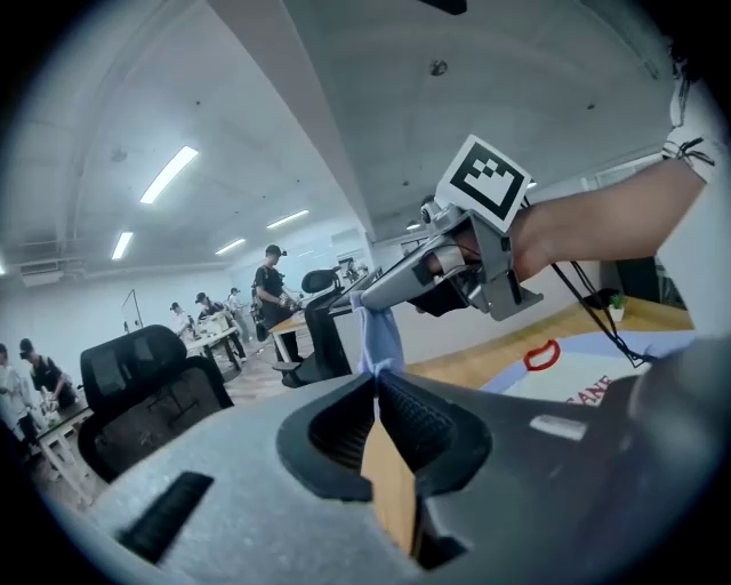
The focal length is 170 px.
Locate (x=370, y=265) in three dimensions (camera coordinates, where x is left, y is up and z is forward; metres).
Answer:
(0.035, 0.705, 5.104)

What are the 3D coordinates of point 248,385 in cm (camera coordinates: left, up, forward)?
(176.9, -138.5, 197.9)

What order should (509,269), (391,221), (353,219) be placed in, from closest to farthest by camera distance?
(509,269)
(353,219)
(391,221)

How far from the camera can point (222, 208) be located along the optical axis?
332.6cm

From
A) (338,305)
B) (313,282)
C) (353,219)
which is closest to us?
(338,305)

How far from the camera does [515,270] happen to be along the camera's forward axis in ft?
0.469

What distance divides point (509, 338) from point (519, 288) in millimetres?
537

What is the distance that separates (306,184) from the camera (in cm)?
394.7

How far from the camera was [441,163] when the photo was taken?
12.587ft

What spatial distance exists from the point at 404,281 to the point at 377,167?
4.502 metres

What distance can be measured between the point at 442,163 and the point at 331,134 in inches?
165.20

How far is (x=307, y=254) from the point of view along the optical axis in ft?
16.817

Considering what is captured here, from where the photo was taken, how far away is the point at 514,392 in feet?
0.981

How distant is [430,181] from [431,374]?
572.0 cm

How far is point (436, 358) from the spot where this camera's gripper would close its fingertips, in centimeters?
53.8

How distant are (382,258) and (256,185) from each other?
4.888 m

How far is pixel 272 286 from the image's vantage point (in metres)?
2.045

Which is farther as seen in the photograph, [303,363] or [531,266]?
[303,363]

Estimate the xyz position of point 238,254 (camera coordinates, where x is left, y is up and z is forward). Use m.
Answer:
(4.580, 1.202, 5.003)

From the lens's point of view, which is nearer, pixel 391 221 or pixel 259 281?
pixel 259 281

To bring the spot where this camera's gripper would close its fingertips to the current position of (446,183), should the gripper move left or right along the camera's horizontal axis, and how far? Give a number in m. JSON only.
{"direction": "right", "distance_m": 0.051}

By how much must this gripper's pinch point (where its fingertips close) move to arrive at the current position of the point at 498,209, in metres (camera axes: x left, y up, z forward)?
(-0.091, 0.116, 0.001)

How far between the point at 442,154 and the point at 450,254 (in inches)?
195.62

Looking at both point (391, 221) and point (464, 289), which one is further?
point (391, 221)

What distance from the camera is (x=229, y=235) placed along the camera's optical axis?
15.252 feet

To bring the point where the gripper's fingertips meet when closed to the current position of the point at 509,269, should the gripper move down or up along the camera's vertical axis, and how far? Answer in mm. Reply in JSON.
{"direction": "up", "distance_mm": 71}

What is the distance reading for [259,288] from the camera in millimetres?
1930
